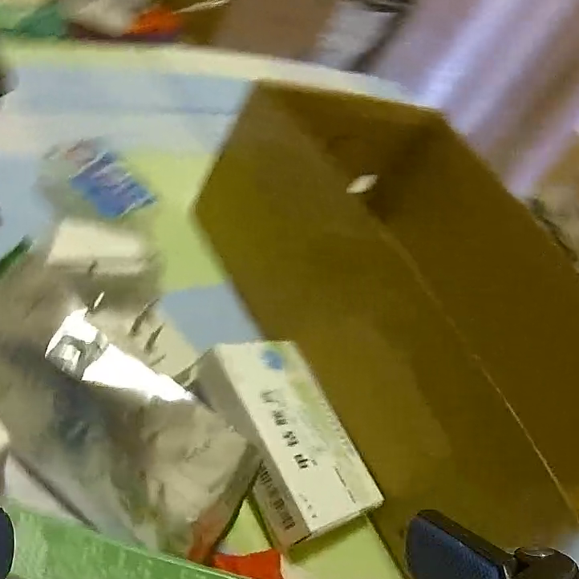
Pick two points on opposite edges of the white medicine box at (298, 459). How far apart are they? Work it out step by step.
Real size ≈ 11.6 cm
Edge pixels: (240, 342), (334, 530)
Size in the image = √((334 - 240)² + (530 - 342)²) = 210 px
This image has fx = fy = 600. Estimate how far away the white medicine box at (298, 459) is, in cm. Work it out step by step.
Depth = focal length × real size / size in the image = 600 × 11.6 / 210 = 33.1 cm
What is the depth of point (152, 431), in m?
0.259
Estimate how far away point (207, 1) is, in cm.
116.6
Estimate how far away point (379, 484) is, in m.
0.343
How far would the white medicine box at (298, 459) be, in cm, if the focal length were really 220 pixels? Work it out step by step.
Depth = focal length × real size / size in the image = 220 × 11.6 / 210 = 12.2 cm
